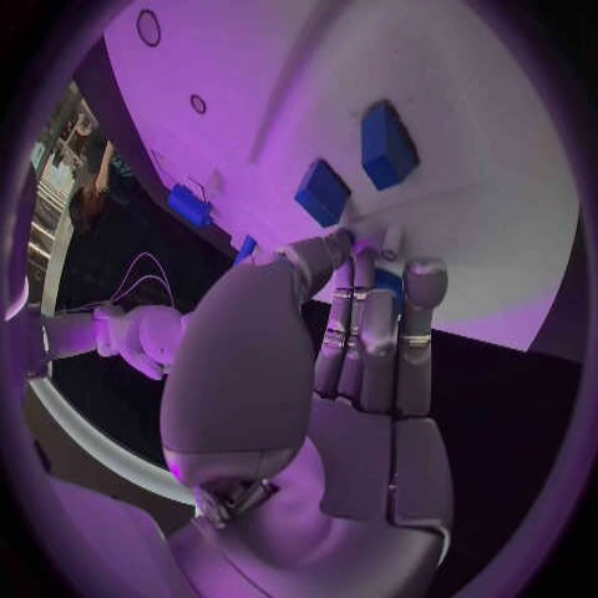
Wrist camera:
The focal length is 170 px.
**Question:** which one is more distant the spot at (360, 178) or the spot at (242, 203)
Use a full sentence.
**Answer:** Between the spot at (360, 178) and the spot at (242, 203), the object deeper in the scene is the spot at (242, 203).

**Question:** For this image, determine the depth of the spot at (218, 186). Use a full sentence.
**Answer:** The distance between the lens and the spot at (218, 186) is 151 millimeters.

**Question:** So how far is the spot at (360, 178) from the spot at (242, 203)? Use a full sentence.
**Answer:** Between the spot at (360, 178) and the spot at (242, 203), the distance is 130 millimeters.

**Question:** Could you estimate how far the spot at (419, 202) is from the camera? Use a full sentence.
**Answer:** In this image, the depth of the spot at (419, 202) is roughly 64 millimeters.

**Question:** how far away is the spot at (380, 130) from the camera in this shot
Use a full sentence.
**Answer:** The range from the camera to the spot at (380, 130) is 37 millimeters.

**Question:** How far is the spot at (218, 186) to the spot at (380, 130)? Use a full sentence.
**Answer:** Taking depth into account, the spot at (218, 186) and the spot at (380, 130) are 168 millimeters apart.

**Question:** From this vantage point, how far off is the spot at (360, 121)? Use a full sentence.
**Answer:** The spot at (360, 121) sits 46 millimeters from the camera.

